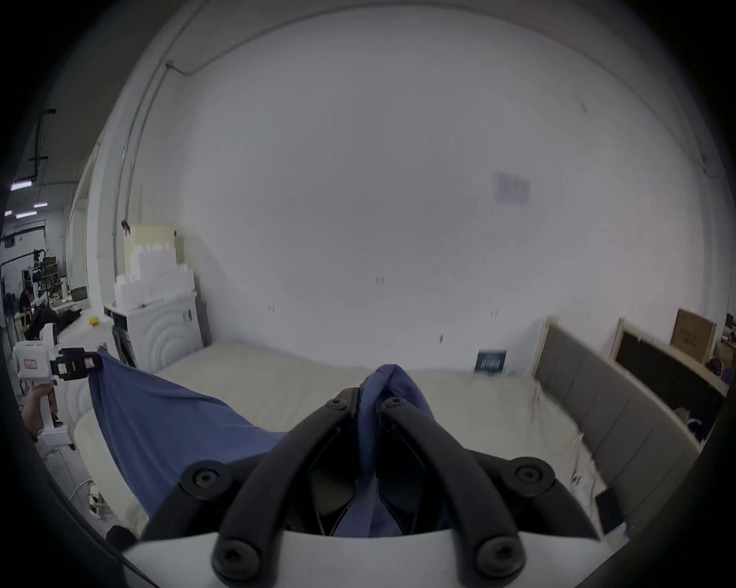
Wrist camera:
The point at (392, 351) is how far from the camera (metres)?
1.157
Relative to the point at (431, 281), how far back does the point at (244, 286) sit (metres)?
0.185
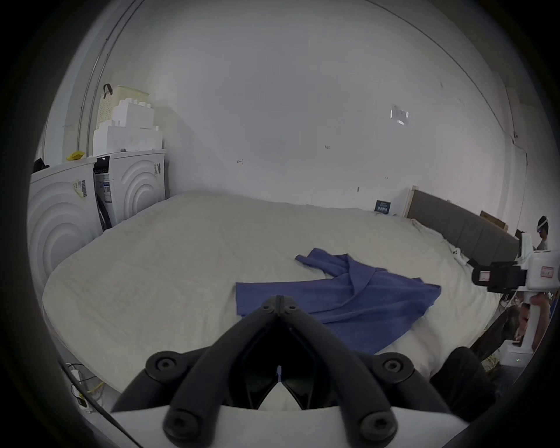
The point at (280, 151) is how far from the camera (metres)?
1.163
Relative to the point at (178, 335), how far back does the point at (372, 155) sit (metres)?
0.962
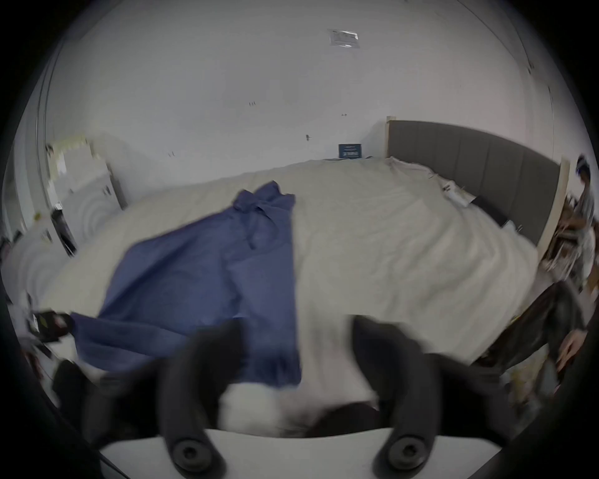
The point at (228, 197) is how far from the camera (metres)?
0.663
Relative to the point at (164, 336), how far back does the point at (325, 84) sit (metres)?
0.686
